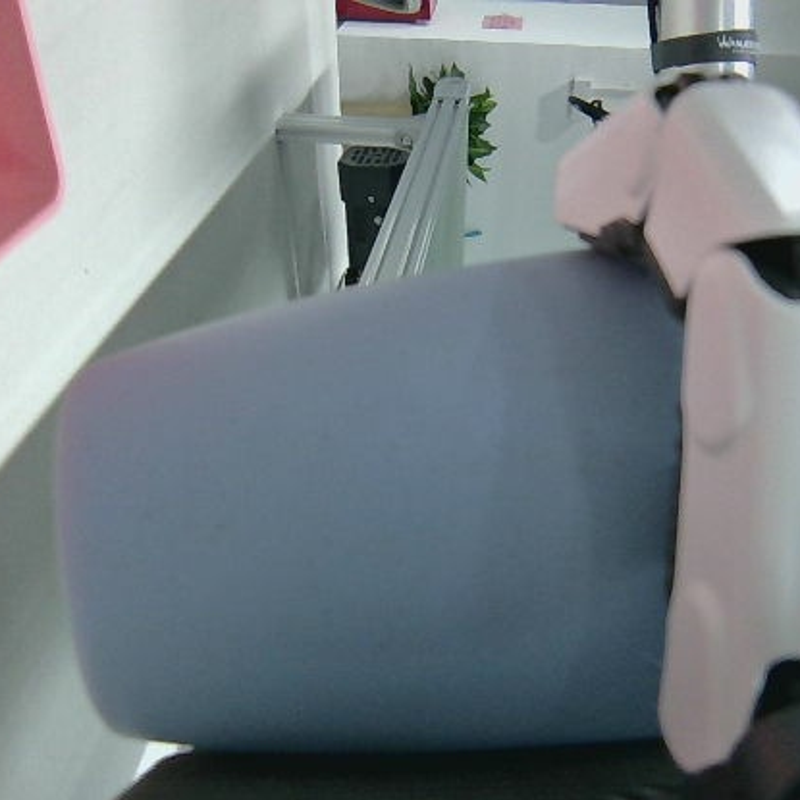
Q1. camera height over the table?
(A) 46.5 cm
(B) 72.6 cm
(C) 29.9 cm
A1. C

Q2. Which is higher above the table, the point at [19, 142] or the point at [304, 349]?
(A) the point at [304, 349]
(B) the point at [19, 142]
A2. A

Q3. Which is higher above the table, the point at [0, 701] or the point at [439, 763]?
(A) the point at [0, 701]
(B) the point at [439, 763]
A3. B

